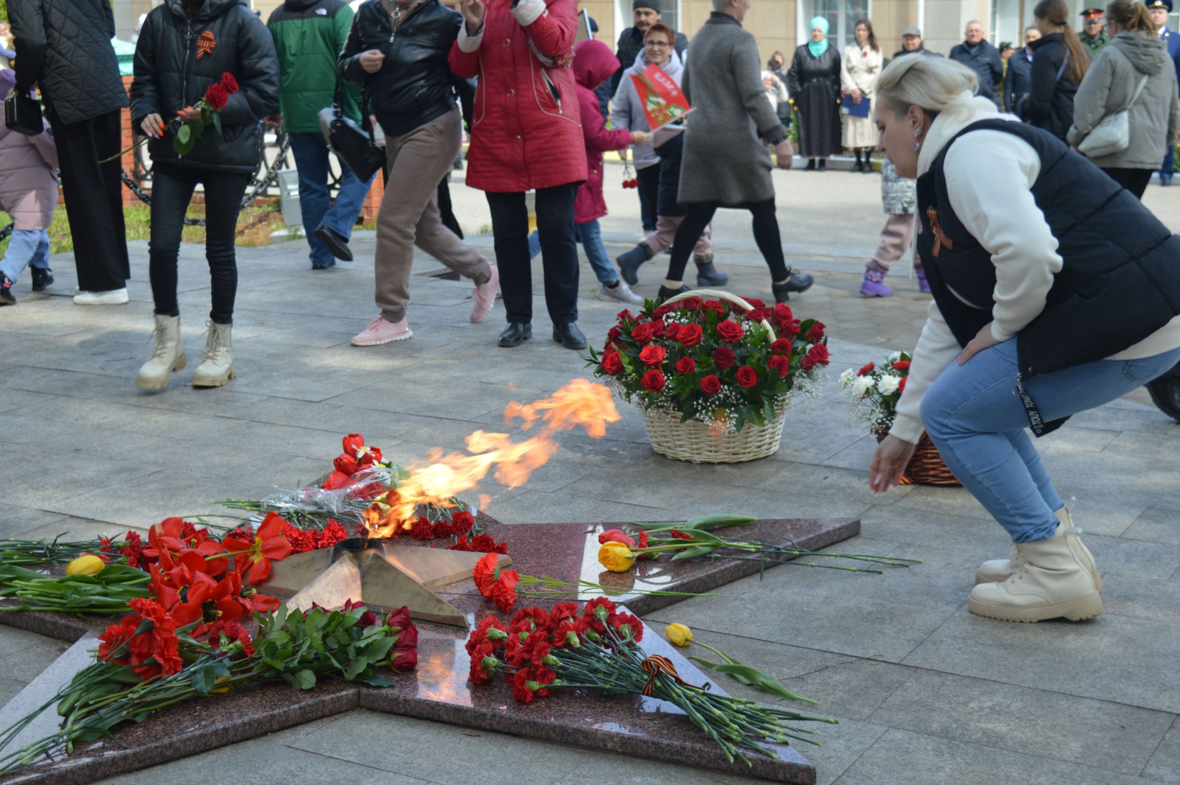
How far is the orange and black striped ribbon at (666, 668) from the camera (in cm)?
312.5
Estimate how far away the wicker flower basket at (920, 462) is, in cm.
496.5
